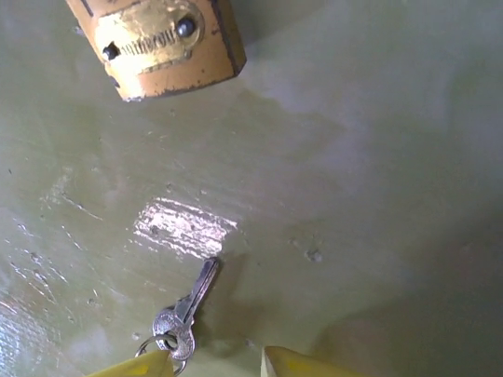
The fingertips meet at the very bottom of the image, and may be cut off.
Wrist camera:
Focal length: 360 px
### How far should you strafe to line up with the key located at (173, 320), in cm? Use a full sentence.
Compared with the fingertips, the key located at (173, 320) sits off to the side by 1.2 centimetres left.

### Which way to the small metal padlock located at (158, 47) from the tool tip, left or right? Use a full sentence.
Horizontally, the small metal padlock located at (158, 47) is offset from the gripper to the left.

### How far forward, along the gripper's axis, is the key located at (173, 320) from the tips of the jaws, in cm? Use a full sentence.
The axial distance from the jaws to the key located at (173, 320) is 1.5 centimetres.

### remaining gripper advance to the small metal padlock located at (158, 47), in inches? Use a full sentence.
The fingertips would draw level with the small metal padlock located at (158, 47) after a forward move of 0.3 inches.

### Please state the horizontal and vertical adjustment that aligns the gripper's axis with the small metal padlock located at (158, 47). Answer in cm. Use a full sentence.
In the gripper's own frame, pointing the fingers straight at the small metal padlock located at (158, 47) calls for a shift of 1.1 centimetres left and 7.4 centimetres up.

